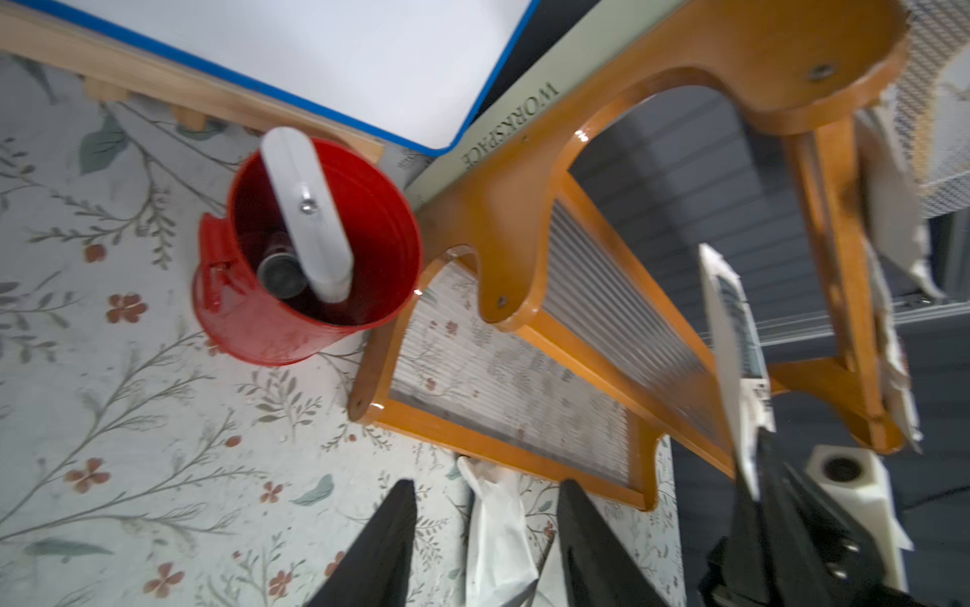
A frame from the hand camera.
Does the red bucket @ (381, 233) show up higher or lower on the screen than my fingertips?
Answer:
The red bucket @ (381, 233) is higher in the photo.
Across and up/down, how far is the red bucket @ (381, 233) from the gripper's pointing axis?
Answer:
Go 67 mm left and 25 mm up.
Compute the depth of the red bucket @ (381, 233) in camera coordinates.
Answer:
Looks like 224 mm.
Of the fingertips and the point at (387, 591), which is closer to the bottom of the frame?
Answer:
The point at (387, 591) is nearer the bottom of the frame than the fingertips.
